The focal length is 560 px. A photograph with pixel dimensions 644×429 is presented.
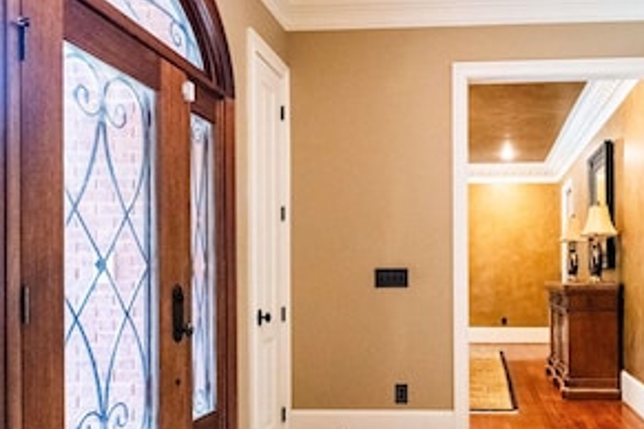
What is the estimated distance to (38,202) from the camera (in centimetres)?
181

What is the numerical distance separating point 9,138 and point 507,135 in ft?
20.1

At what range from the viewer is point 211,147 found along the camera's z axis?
2.88m

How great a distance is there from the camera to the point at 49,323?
182 cm

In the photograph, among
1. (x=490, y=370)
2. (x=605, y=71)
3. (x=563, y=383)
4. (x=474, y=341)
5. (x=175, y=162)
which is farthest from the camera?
(x=474, y=341)

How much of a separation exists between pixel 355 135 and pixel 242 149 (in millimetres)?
803

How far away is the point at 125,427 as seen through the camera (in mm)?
2128

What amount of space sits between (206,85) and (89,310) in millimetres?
1215

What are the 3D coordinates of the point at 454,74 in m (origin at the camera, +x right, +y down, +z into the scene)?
(0.84, -0.85, 3.44)

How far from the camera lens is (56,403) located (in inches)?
71.2

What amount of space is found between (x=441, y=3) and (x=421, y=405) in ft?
8.10

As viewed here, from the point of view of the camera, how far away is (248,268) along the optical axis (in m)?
3.07

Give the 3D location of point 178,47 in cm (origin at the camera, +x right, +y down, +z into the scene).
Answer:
(-55, -68, 267)

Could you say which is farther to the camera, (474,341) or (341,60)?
(474,341)

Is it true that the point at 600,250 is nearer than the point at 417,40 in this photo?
No

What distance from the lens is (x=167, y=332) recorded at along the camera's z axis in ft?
7.61

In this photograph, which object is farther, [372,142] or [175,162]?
[372,142]

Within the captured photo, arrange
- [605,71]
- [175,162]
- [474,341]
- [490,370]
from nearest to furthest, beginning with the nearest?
[175,162] < [605,71] < [490,370] < [474,341]

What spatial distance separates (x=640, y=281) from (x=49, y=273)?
3.79 metres

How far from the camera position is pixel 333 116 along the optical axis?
365 centimetres

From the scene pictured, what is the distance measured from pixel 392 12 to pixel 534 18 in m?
0.87

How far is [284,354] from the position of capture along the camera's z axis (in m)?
3.48

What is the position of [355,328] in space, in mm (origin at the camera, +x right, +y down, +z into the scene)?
(233, 717, 3465)
